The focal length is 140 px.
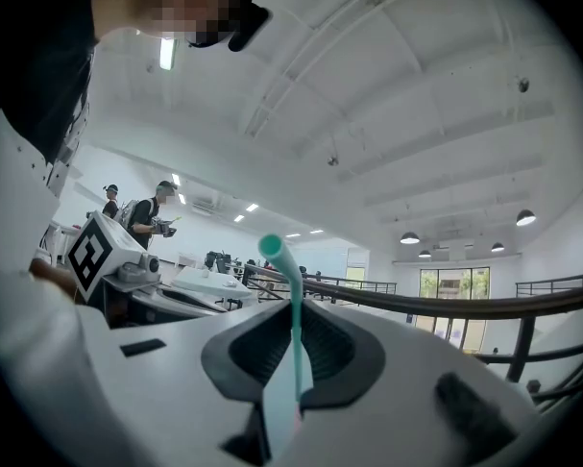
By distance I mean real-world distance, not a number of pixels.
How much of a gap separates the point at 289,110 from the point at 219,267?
340.8 centimetres

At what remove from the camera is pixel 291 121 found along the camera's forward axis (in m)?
2.408

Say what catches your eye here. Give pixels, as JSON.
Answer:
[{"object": "straw", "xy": [295, 310]}]

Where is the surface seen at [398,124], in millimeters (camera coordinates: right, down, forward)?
(1989, -2054, 1979)

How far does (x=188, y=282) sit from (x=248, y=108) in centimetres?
273.4

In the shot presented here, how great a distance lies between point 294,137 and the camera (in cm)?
280.5

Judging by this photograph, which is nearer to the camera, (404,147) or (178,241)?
(404,147)

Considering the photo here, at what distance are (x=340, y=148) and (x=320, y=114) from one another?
38.01 inches

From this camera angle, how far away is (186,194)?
4772 mm

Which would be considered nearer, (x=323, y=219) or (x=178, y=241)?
(x=323, y=219)

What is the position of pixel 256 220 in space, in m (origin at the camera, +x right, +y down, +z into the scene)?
(-1.285, -0.479, 5.355)

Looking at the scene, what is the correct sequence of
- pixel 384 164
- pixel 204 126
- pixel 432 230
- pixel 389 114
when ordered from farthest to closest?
pixel 432 230 → pixel 384 164 → pixel 204 126 → pixel 389 114

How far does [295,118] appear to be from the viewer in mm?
2337

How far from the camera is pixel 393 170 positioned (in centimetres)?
310.6

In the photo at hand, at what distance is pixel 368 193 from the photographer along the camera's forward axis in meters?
4.304

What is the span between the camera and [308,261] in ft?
17.716

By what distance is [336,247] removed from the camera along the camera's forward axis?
544.2cm

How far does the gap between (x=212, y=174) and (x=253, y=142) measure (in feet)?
3.696
